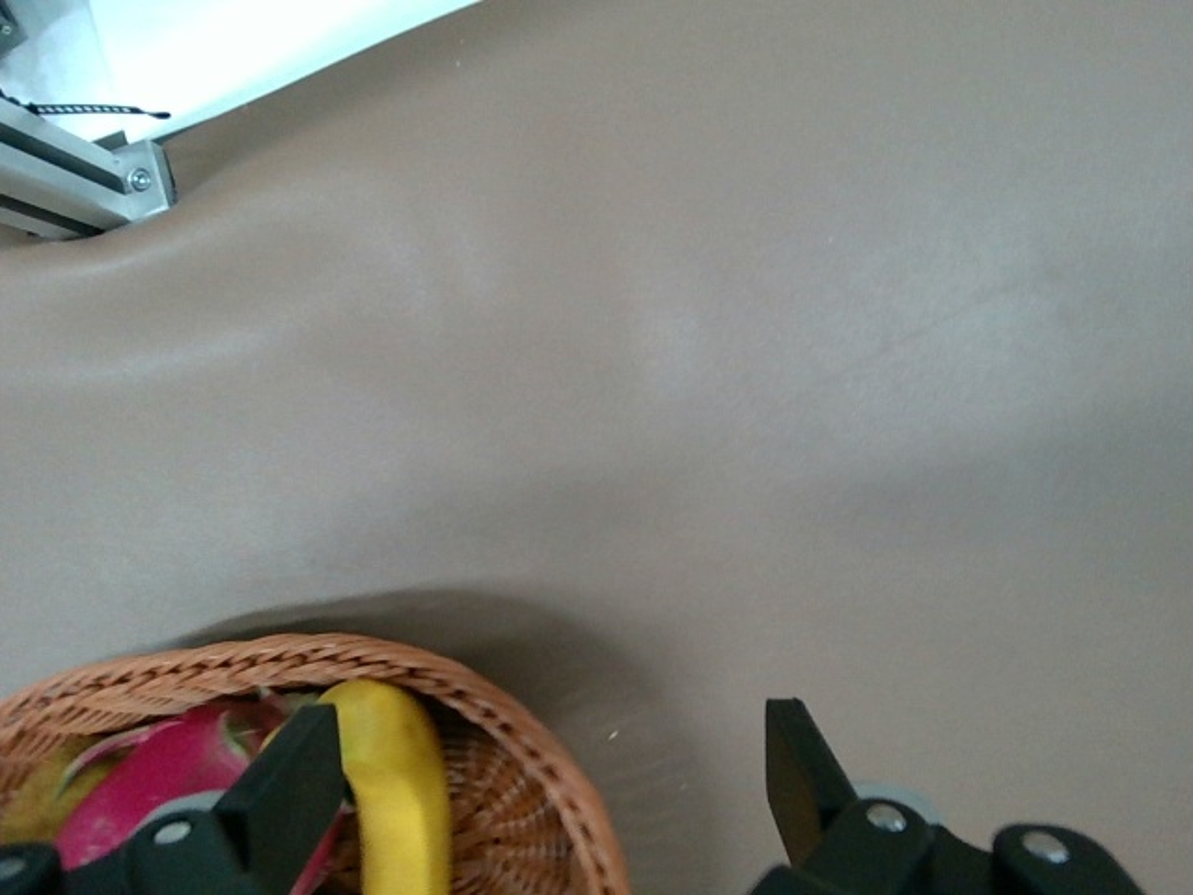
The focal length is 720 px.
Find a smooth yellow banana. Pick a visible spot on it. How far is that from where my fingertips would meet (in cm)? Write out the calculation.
Where the fingertips would meet: at (553, 713), depth ≈ 16.4 cm
Smooth yellow banana: at (392, 754), depth ≈ 29.0 cm
Forward = object depth - fingertip depth = 29.0 - 16.4 = 12.6 cm
Right of the fingertips ≈ -7.4 cm
Down from the fingertips ≈ 6.3 cm
Straight-line distance = √(forward² + right² + down²) = √(12.6² + (-7.4)² + 6.3²) = 15.9 cm
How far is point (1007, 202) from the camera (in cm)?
33.1
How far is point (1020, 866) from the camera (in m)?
0.092
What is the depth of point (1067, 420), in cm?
33.0
